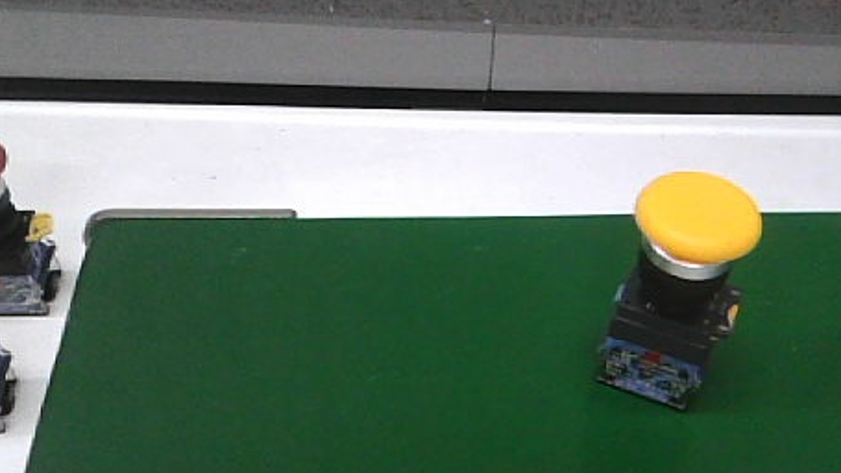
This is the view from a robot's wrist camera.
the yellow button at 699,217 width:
0.037 m.
